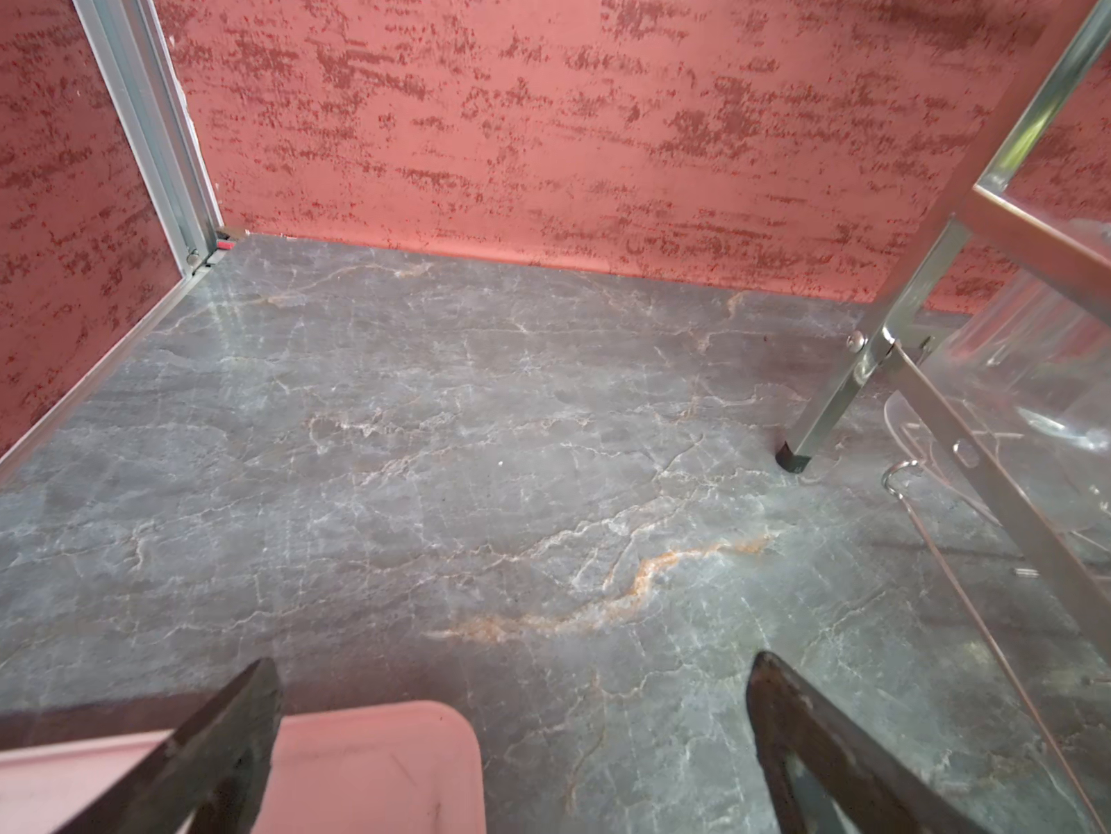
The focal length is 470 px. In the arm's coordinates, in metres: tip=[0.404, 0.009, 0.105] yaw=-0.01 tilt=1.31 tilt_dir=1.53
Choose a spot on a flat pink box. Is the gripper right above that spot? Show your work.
Flat pink box: pixel (357, 765)
Spot straight below the gripper: (489, 779)
Gap right in the image ≈ -0.038 m
Gap up in the image ≈ 0.003 m
Image right, in the arm's axes = (cos(yaw), sin(yaw)) = (cos(-0.01), sin(-0.01)) = (1.000, -0.010)
Image up, in the arm's axes = (-sin(yaw), cos(yaw)) = (0.010, 1.000)
Move = gap right · image right + gap up · image up = -0.038 · (1.000, -0.010) + 0.003 · (0.010, 1.000) = (-0.038, 0.003) m
New position = tip + move = (0.404, 0.009) + (-0.038, 0.003) = (0.366, 0.012) m
Distance to move = √((-0.038)² + 0.003²) = 0.038 m
Lined up (within 0.02 m)? 0.038 ≥ 0.02, so no
